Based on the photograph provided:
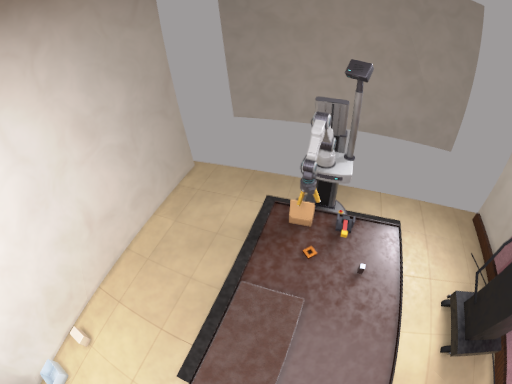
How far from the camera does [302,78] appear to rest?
3.433 m

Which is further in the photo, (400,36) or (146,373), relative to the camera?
(400,36)

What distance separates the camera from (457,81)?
7.600ft

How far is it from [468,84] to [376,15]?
1842 millimetres

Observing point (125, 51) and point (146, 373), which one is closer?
point (146, 373)

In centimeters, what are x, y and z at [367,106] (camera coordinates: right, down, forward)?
(184.8, -141.7, 331.9)

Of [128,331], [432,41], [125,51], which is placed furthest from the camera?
[432,41]

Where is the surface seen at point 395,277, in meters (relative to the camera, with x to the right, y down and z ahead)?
(0.769, 0.471, 1.044)

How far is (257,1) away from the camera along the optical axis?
2739mm

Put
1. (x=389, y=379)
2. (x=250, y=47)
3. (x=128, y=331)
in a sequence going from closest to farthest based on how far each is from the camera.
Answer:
(x=389, y=379), (x=128, y=331), (x=250, y=47)

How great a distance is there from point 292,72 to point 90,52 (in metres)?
3.007

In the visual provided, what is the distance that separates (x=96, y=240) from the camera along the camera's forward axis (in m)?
1.818

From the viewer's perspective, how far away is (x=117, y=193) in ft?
6.617

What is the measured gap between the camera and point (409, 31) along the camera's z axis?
87.65 inches

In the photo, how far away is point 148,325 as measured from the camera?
62.50 inches

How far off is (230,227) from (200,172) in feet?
3.656

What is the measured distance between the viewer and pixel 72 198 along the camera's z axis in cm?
152.0

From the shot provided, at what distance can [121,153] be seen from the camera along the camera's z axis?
77.83 inches

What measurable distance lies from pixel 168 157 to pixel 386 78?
340.1 cm

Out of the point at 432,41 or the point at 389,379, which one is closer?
the point at 389,379

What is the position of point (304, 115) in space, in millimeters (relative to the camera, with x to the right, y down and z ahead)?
(866, -1365, 3883)

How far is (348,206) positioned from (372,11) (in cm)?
282.8

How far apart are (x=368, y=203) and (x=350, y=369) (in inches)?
78.81
